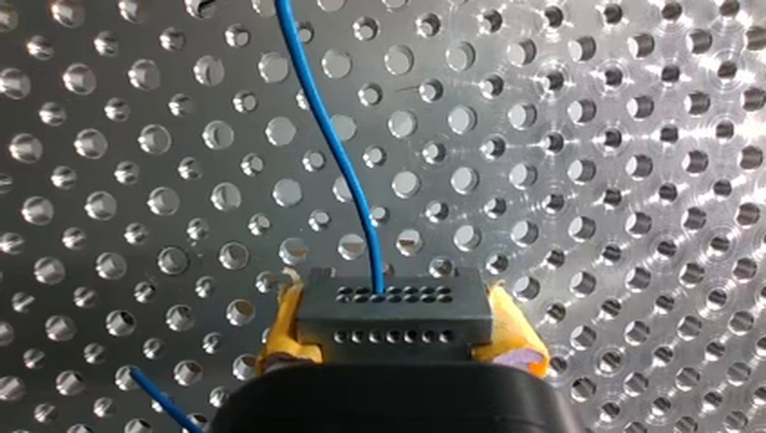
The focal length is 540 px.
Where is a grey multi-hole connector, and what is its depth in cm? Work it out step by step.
Pixel: (418, 323)
Edges: (297, 315), (490, 315)
Size in pixels = 490 - 297 = 193 px
True size: about 4.1 cm
Distance = focal length * true size / size in pixels = 540 * 4.1 / 193 = 11.5 cm
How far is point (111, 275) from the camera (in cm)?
18.2
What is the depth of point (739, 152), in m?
0.190
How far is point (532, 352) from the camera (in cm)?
11.4
